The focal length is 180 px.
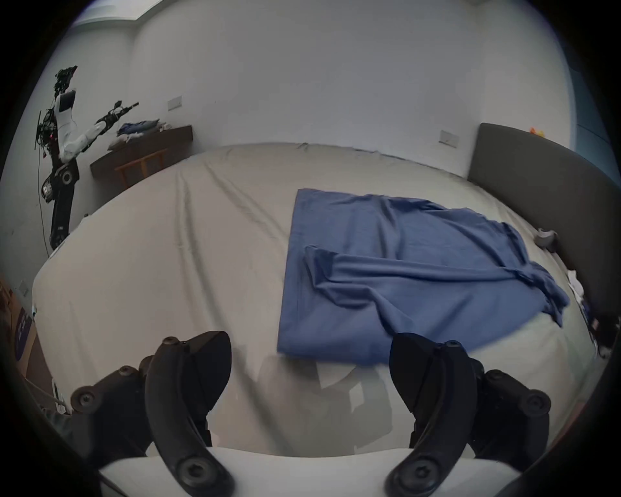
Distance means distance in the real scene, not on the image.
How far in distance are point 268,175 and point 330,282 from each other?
1.453 feet

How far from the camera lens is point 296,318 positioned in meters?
0.165

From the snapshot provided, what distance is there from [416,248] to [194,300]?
31.5 cm

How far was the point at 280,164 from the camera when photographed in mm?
646

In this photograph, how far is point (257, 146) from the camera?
103.5cm

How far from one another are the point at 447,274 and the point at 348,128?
118.9 centimetres

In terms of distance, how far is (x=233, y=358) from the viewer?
0.436 feet

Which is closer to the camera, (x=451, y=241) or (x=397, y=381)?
(x=397, y=381)

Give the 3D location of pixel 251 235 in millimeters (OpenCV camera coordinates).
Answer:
(-91, -21, 274)

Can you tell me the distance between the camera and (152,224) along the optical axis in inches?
11.67

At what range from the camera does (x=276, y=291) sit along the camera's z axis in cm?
19.4

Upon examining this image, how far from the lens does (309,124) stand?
1.056 meters

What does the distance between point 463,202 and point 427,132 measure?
2.711 feet

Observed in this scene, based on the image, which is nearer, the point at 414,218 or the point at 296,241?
the point at 296,241

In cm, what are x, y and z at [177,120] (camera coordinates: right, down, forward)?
(-112.6, -108.8, 103.1)

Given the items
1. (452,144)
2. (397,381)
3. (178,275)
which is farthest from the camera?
(452,144)

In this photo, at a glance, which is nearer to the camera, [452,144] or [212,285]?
[212,285]

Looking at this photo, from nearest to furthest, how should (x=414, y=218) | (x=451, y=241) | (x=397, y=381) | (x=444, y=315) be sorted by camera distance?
(x=397, y=381)
(x=444, y=315)
(x=451, y=241)
(x=414, y=218)

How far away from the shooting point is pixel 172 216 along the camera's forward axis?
31.9 centimetres

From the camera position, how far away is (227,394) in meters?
0.108

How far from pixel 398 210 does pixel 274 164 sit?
49.9cm

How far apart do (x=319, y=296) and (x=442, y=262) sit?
0.664 feet

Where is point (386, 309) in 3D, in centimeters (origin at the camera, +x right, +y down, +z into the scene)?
(7.4, 5.9, 16.5)
